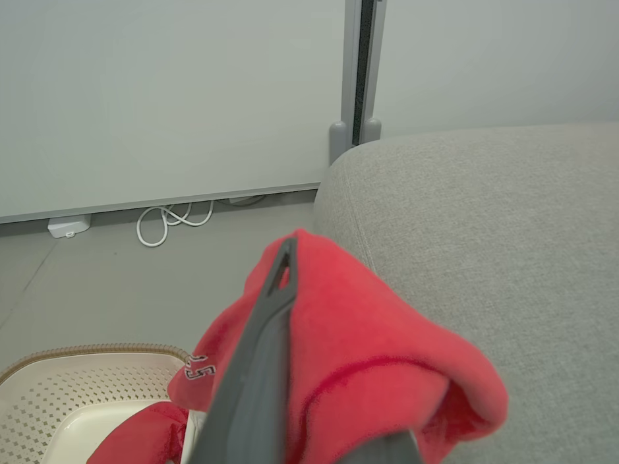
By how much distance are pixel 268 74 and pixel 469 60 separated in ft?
1.358

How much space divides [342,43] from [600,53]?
570mm

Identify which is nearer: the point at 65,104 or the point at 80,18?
the point at 80,18

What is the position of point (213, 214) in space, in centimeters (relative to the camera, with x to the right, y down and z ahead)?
(-25.9, -4.7, 86.7)

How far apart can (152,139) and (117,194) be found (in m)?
0.185

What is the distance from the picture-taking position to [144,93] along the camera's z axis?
0.623 meters

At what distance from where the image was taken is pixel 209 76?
620 millimetres

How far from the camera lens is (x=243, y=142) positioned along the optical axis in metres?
0.723

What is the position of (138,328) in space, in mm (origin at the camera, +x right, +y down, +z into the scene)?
(-338, 190, 628)

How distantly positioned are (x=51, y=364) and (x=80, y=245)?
448mm

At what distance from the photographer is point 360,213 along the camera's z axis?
34.5cm

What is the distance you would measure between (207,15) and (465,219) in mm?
548

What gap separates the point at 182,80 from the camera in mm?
617

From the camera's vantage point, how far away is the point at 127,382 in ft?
1.583

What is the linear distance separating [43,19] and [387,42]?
0.608 m

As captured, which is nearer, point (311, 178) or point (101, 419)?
point (101, 419)

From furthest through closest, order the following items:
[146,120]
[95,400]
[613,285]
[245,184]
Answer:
[245,184], [146,120], [95,400], [613,285]

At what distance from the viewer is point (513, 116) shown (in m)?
0.757

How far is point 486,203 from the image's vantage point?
309mm

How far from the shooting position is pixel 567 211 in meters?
0.292

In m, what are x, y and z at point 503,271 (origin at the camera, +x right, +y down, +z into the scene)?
(0.152, 0.031, 0.251)

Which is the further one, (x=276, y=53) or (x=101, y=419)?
(x=276, y=53)

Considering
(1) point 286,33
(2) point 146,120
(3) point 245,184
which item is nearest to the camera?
(1) point 286,33
